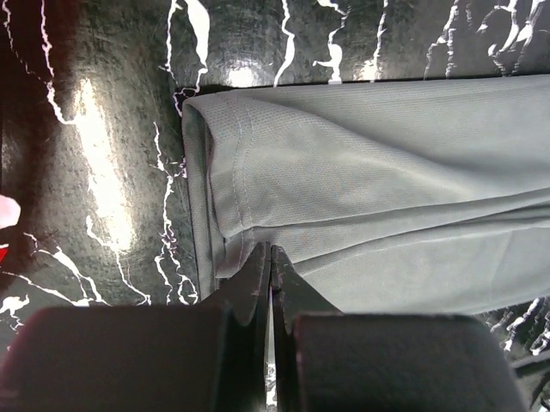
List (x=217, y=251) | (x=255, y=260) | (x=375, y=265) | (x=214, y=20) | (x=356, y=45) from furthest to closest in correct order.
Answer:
(x=375, y=265), (x=217, y=251), (x=356, y=45), (x=214, y=20), (x=255, y=260)

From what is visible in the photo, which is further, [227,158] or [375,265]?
[375,265]

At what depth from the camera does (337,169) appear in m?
0.193

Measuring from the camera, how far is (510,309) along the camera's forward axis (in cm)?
34.7

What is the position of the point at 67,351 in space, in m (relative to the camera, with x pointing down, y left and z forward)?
(0.013, 0.020, 0.031)

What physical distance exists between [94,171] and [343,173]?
13.2 centimetres

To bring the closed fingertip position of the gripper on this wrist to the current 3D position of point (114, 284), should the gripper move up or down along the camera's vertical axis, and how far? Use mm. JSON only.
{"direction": "down", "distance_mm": 25}

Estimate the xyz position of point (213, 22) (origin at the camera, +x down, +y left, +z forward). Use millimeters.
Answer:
(-84, 28, 150)

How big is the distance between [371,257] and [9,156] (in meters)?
0.219

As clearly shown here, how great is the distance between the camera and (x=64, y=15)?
0.133 metres

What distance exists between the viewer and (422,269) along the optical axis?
271 mm

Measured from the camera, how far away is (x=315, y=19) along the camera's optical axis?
0.533ft

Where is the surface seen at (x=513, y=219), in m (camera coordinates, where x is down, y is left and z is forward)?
(0.008, -0.188, 0.263)

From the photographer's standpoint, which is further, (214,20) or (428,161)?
(428,161)

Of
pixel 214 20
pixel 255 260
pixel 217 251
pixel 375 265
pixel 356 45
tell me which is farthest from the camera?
pixel 375 265

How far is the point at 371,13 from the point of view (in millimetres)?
169

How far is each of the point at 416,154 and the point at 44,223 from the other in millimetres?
211

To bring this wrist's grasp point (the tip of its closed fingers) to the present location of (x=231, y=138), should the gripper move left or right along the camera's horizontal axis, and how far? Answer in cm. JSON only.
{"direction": "left", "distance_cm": 1.9}

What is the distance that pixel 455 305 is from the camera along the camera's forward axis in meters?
0.307

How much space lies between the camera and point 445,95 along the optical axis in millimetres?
196

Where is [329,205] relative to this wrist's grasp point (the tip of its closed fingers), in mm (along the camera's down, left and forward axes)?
(-21, -34, 54)

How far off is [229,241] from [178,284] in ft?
0.150

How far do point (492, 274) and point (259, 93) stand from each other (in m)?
0.279

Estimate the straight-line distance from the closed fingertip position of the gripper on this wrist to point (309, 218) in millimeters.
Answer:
59

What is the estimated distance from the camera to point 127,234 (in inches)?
7.25

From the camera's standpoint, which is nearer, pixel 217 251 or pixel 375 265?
pixel 217 251

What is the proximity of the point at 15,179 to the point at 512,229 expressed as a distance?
0.331 metres
